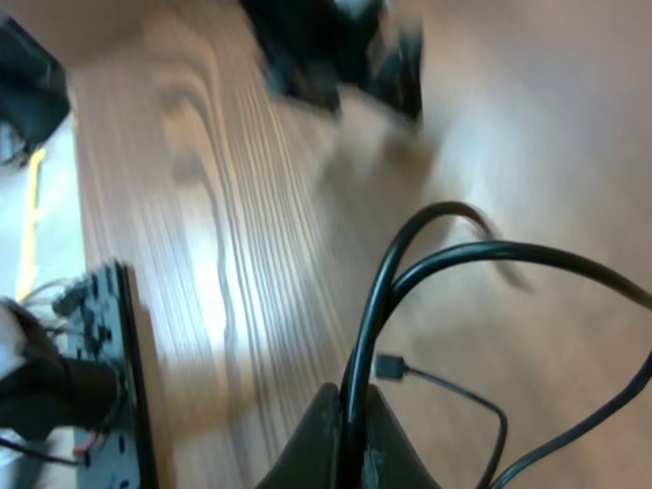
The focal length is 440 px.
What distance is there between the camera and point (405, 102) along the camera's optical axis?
0.348 m

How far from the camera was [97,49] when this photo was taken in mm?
724

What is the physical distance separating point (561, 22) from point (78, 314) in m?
0.607

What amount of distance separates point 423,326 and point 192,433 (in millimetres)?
242

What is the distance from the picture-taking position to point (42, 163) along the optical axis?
1.854 m

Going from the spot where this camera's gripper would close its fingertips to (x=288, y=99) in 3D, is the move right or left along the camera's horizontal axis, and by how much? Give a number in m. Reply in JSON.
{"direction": "left", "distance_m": 0.039}

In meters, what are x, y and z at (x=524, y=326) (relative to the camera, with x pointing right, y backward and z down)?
(0.165, -0.355, 0.068)

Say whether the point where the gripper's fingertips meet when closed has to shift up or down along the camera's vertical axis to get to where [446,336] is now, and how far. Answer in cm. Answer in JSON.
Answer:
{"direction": "down", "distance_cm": 4.5}

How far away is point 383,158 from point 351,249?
4.12 inches

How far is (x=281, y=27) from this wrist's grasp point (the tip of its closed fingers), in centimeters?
27.7

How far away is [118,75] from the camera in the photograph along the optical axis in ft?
2.226

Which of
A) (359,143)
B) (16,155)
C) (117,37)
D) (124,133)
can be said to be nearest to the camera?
(359,143)

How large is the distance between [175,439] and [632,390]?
39.6cm

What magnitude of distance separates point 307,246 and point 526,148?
23.5cm

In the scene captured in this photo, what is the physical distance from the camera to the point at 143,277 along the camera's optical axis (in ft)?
1.693

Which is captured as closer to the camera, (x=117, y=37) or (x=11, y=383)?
(x=11, y=383)

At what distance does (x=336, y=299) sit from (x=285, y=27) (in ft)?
0.780

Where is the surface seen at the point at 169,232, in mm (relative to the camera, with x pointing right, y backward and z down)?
(-183, -528, -14)

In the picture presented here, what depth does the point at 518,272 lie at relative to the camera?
372 mm

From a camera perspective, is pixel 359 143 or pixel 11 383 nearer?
pixel 11 383

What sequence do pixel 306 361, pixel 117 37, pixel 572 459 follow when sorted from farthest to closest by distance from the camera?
1. pixel 117 37
2. pixel 306 361
3. pixel 572 459

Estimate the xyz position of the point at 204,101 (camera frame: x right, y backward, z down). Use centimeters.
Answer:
(-15.9, -59.0, -18.9)

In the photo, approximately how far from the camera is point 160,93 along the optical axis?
2.059 ft

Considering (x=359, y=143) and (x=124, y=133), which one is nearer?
(x=359, y=143)

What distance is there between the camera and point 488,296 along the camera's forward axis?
37.4 cm

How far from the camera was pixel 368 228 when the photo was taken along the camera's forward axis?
0.438 m

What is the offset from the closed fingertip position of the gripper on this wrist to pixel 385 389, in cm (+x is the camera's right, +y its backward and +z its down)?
(4.6, -28.3, 9.0)
